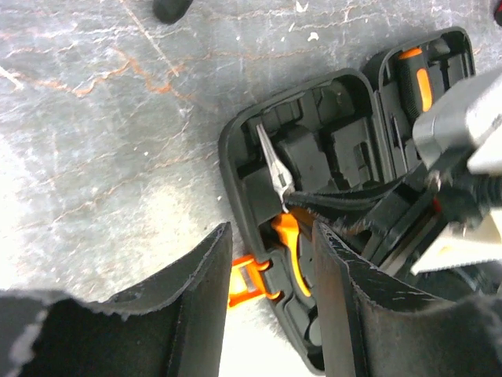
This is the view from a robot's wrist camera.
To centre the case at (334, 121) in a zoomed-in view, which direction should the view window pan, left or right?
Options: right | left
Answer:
right
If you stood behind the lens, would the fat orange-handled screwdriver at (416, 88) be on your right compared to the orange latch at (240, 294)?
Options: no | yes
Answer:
yes
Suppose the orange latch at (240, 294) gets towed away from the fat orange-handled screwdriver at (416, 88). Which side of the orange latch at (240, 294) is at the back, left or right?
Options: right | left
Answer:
right
